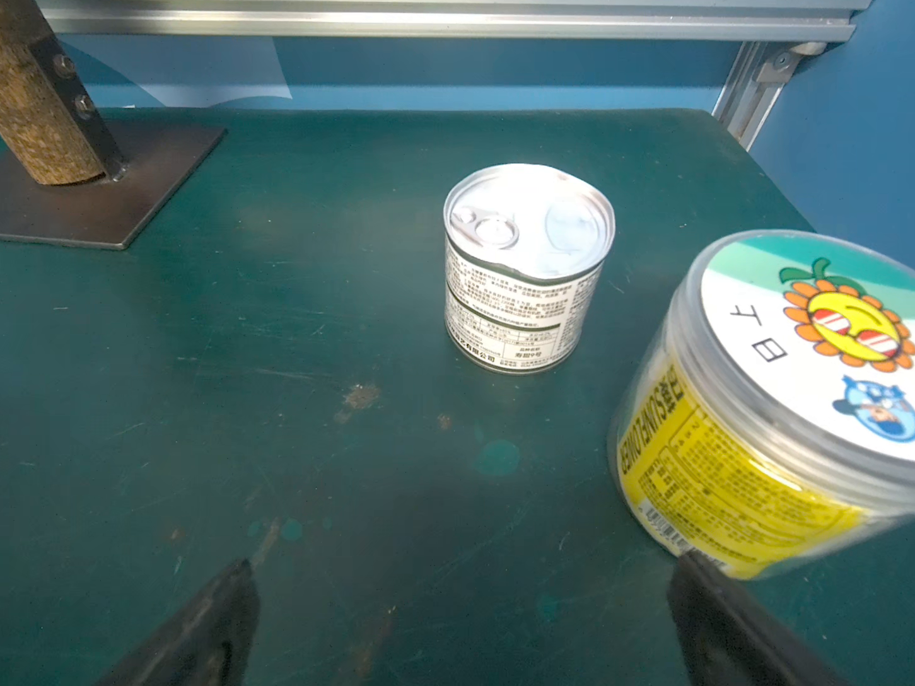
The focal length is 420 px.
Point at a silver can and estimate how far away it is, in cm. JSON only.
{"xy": [526, 218], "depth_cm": 19.8}
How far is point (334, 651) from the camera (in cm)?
14.5
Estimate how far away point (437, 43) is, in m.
0.364
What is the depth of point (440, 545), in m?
0.167
